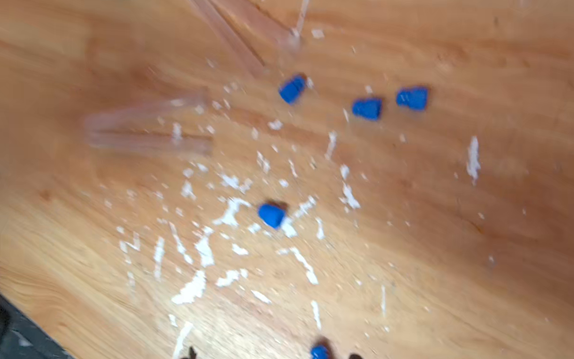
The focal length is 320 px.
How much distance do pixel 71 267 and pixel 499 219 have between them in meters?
0.39

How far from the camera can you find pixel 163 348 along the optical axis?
0.27 m

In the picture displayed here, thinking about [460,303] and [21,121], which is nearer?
[460,303]

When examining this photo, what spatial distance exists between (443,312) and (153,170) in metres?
0.28

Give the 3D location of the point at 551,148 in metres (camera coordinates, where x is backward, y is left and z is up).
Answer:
(-0.228, -0.180, 0.019)

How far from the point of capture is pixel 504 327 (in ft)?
0.70

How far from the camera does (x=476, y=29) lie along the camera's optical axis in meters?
0.26

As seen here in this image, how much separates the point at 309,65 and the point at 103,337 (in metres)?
0.31

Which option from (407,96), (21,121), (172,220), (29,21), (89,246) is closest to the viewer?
(407,96)

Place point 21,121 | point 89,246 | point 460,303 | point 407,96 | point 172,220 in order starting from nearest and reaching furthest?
point 460,303, point 407,96, point 172,220, point 89,246, point 21,121

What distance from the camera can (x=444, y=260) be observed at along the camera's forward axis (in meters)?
0.23

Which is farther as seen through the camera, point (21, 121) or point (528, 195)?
point (21, 121)

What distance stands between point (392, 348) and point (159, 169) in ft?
0.82

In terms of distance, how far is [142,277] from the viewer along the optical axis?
29.2 centimetres

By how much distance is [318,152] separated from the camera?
27.0 centimetres

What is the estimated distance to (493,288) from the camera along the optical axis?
0.22 metres

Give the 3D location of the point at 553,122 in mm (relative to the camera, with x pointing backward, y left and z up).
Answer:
(-230, -183, 36)

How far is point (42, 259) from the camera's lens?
329 mm

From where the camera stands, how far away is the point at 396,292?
0.768 feet

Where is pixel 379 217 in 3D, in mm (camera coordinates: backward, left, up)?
(-247, -70, -27)

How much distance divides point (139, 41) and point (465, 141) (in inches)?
13.07

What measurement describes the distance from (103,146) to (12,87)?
0.18m

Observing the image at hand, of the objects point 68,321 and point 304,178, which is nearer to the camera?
point 304,178
